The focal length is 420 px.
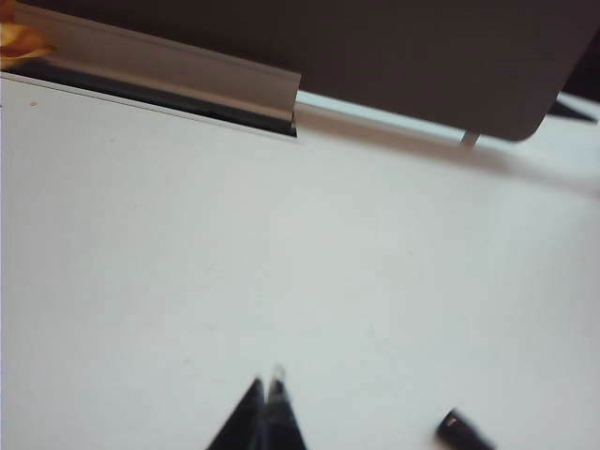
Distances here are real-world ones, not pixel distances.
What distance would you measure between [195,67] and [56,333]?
0.441m

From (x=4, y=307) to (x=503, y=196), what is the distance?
0.579 m

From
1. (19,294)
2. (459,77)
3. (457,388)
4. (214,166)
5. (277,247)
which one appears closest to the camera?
(19,294)

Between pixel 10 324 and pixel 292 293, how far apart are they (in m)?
0.176

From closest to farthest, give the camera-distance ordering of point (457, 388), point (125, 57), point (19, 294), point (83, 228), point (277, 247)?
point (19, 294)
point (457, 388)
point (83, 228)
point (277, 247)
point (125, 57)

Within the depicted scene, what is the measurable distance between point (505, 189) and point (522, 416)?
1.325 feet

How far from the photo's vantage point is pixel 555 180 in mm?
716

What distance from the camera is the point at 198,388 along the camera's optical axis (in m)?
0.240

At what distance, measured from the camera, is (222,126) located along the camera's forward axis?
1.744 ft

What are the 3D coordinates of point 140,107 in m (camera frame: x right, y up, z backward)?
(-0.203, 0.144, -0.516)

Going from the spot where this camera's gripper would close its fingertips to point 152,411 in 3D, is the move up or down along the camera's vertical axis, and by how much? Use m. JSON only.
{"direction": "down", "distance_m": 0.058}

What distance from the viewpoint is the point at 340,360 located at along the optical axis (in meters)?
0.284

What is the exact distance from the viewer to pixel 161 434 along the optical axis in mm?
215

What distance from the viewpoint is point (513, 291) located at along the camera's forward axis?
0.412 meters

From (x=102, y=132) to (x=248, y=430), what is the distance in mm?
431

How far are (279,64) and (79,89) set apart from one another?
26.9 cm

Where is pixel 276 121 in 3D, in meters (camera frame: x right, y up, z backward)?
(-0.044, 0.145, -0.587)

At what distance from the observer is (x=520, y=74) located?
0.664 meters

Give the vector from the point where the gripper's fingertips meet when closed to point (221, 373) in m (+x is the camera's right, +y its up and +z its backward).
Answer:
(-0.042, -0.049, -0.157)

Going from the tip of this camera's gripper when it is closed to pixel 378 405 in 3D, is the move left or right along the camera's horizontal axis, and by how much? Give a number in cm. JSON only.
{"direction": "right", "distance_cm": 5.3}

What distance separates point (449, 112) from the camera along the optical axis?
69.2 cm

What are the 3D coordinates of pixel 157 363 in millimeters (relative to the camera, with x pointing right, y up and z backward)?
(-86, -79, -246)

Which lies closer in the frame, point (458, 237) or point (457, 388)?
point (457, 388)

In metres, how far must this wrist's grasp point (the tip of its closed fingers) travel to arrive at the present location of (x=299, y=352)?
0.191

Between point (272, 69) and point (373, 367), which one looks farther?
point (272, 69)

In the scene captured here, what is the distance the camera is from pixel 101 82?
1.760 feet
